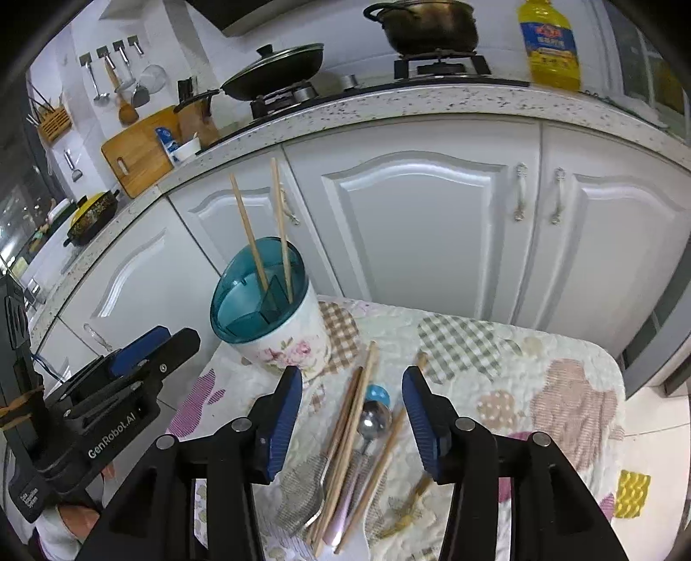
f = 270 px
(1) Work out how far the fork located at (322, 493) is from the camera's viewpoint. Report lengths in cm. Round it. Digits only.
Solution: 22
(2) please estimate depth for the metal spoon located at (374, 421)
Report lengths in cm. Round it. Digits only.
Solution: 25
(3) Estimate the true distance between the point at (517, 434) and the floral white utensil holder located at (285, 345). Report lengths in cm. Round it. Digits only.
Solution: 25
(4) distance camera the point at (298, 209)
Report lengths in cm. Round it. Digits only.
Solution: 52
